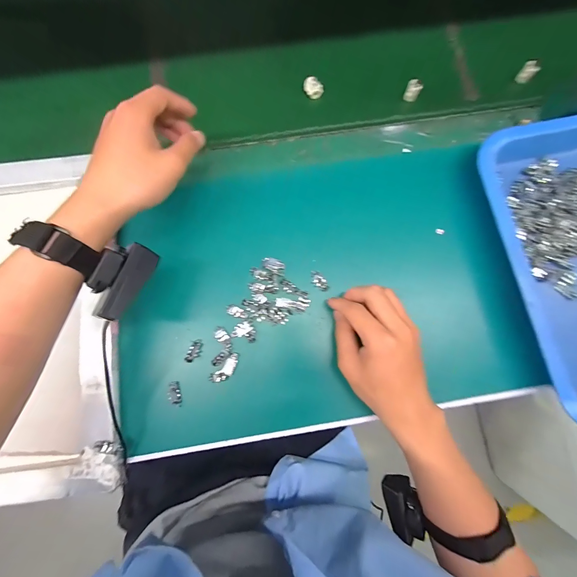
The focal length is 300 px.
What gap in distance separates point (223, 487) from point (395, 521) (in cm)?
24.7

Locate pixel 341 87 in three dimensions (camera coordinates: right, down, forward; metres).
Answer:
(0.073, -0.279, 0.423)

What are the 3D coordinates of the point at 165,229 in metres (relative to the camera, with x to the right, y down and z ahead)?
(-0.145, -0.070, 0.361)

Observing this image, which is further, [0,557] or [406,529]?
[0,557]

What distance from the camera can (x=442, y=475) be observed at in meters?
0.29

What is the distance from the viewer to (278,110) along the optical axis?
1.389ft

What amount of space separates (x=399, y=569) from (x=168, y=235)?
1.322 feet

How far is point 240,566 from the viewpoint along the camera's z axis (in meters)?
0.32

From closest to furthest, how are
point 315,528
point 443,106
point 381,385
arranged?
point 381,385 → point 315,528 → point 443,106

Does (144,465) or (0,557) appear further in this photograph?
(0,557)

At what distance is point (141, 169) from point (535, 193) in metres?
0.44

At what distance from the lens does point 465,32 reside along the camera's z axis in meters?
0.48

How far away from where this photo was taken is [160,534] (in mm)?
428

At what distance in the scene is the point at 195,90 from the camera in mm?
403

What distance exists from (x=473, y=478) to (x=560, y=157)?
0.39 metres

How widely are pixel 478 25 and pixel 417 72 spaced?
7.21 inches

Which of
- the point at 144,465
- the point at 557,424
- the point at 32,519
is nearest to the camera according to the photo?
the point at 144,465

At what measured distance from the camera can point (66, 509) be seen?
778 mm

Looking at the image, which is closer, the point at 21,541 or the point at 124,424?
the point at 124,424

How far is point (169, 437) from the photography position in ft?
1.13

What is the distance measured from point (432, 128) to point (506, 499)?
1.14 meters

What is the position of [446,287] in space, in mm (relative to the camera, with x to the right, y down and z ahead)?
(220, -2, 423)

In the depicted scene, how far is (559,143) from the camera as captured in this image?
1.211 ft
